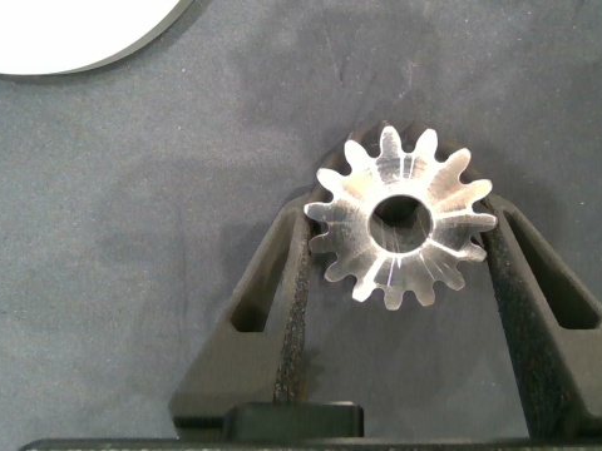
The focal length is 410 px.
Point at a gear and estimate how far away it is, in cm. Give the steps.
Location: (420, 236)
Endpoints: (376, 289), (429, 130)
Apparent size = sqrt((429 - 376)^2 + (289 - 130)^2) = 168 px
Physical size: about 4.3 cm
Depth = focal length * physical size / apparent size = 410 * 4.3 / 168 = 10.5 cm
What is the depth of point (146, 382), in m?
0.164
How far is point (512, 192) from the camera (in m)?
0.135
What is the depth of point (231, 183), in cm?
13.5
